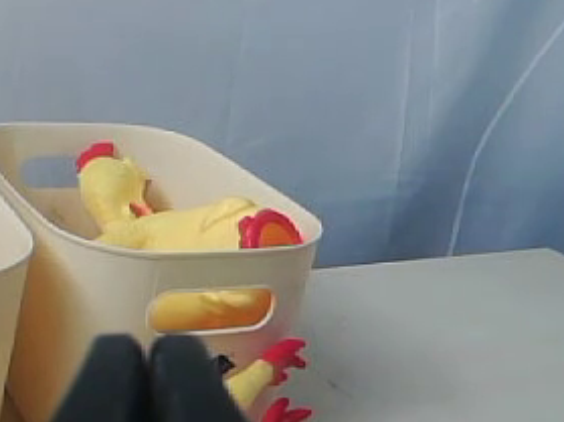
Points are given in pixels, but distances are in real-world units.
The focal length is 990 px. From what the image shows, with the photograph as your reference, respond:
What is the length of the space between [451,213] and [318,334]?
1.225 feet

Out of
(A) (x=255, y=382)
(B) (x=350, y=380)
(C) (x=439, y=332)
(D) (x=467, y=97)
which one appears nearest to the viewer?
(A) (x=255, y=382)

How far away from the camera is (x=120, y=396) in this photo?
98mm

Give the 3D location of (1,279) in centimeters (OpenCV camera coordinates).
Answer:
(-13.4, 3.3, 46.6)

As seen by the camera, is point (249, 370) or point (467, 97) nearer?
point (249, 370)

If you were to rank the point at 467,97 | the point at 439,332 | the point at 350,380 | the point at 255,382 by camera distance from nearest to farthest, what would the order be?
the point at 255,382, the point at 350,380, the point at 439,332, the point at 467,97

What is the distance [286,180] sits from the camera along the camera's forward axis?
1.015 metres

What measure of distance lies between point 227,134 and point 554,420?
1.261 feet

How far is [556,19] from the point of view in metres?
1.090

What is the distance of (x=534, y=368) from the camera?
2.704 ft

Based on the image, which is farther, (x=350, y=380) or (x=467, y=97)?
(x=467, y=97)

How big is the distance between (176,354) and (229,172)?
1.969 feet

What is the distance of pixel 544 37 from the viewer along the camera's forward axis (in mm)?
1093

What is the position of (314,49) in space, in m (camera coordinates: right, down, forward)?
(0.031, -0.156, 0.967)

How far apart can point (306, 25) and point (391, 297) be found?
10.47 inches

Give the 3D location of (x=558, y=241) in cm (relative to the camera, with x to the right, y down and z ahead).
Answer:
(31.5, 3.3, 122.2)

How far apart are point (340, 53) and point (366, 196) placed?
170 mm

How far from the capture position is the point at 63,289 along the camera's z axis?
538 mm

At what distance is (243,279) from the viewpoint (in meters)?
0.550

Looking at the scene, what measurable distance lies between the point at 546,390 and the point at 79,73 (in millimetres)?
450

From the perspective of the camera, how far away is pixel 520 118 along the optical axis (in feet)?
3.686

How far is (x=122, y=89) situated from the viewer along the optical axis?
87.8 centimetres

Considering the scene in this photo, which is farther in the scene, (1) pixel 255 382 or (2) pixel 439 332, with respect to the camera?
(2) pixel 439 332
